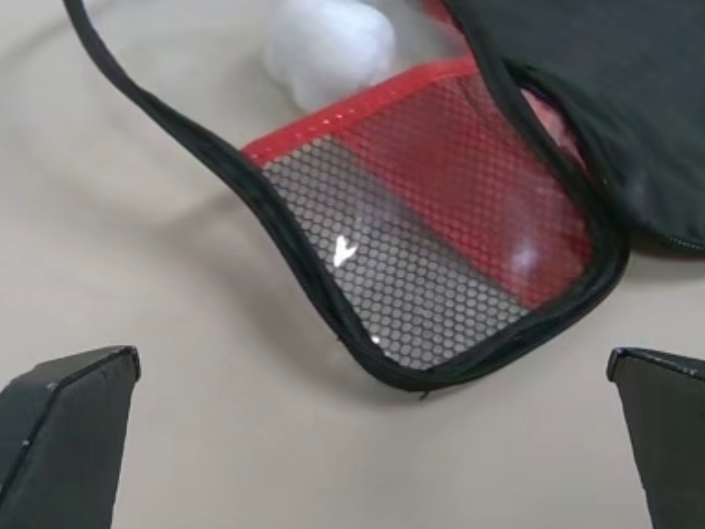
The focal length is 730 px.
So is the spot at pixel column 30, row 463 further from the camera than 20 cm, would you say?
No
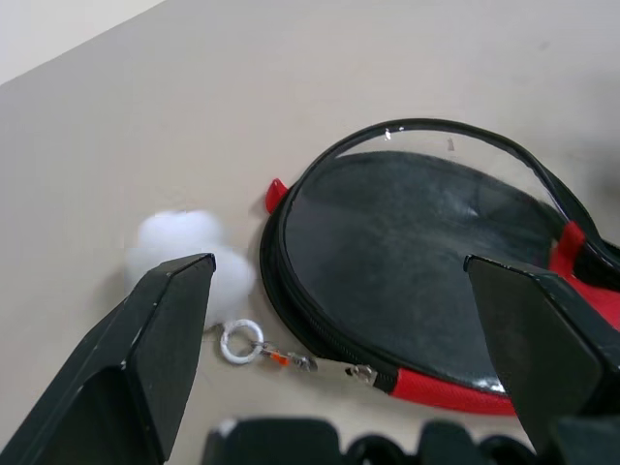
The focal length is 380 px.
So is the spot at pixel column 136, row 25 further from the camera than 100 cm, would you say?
No
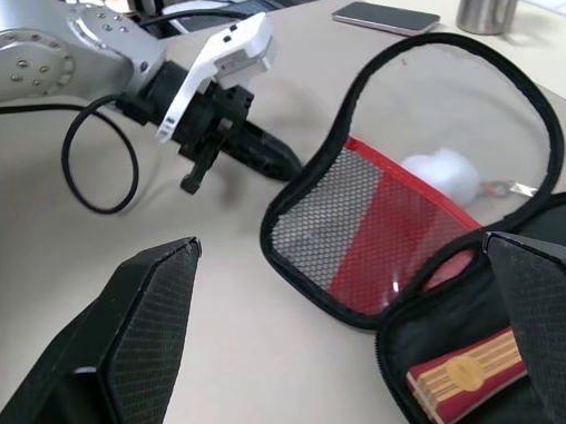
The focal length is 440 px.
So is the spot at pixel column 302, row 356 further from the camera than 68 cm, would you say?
No
